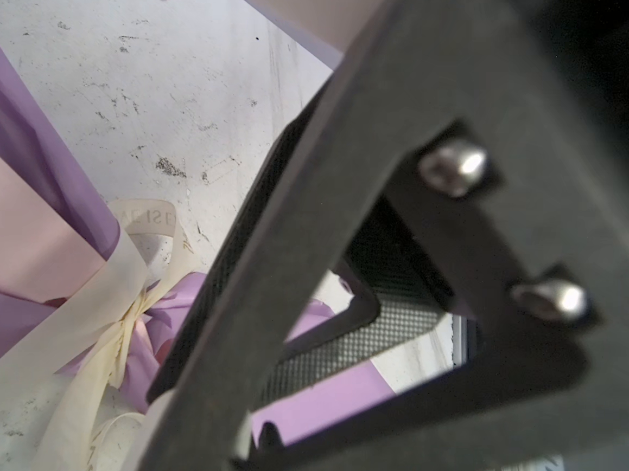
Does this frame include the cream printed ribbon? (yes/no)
yes
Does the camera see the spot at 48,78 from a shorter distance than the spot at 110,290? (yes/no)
no
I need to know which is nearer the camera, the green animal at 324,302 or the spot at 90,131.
I don't see the green animal anywhere in the frame.
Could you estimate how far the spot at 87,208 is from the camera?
Around 171 millimeters.
